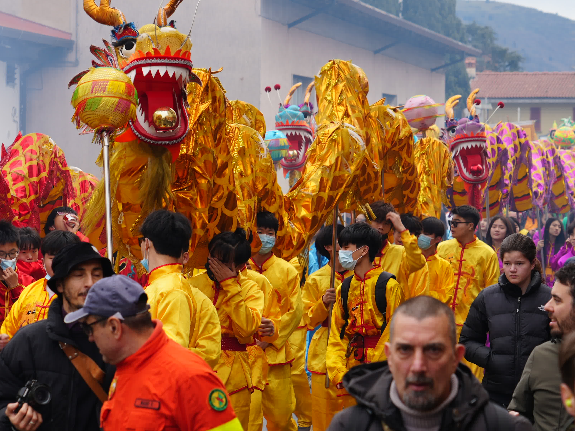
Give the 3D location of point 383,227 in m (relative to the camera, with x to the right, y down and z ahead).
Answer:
(0.73, 0.09, 10.14)

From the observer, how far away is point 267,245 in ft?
31.3

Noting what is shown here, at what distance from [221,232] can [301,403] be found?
8.20 ft

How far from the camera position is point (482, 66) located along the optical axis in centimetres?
7938

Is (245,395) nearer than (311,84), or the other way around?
(245,395)

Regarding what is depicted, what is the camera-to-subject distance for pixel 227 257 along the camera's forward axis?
7915 mm

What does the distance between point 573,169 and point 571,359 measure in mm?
24901

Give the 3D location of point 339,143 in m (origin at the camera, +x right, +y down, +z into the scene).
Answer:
(0.43, -0.59, 10.88)

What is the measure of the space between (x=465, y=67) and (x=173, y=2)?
50165 mm

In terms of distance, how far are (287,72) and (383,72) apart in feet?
27.0

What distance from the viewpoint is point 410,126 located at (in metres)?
13.9

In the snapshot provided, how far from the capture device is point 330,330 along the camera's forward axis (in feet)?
28.9

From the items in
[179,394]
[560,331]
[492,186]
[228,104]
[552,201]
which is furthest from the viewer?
[552,201]

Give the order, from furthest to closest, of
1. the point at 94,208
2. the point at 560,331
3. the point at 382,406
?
the point at 94,208
the point at 560,331
the point at 382,406

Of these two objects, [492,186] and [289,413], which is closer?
[289,413]

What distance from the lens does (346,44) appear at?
3363 centimetres

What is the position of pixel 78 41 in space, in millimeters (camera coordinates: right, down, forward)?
(-4426, -3699, 27626)

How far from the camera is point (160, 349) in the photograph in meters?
4.29

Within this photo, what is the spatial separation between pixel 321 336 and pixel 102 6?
2.93 metres

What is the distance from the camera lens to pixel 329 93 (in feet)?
39.0

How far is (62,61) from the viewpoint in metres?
27.4

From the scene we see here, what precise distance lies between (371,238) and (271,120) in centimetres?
2159

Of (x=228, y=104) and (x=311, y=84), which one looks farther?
(x=311, y=84)
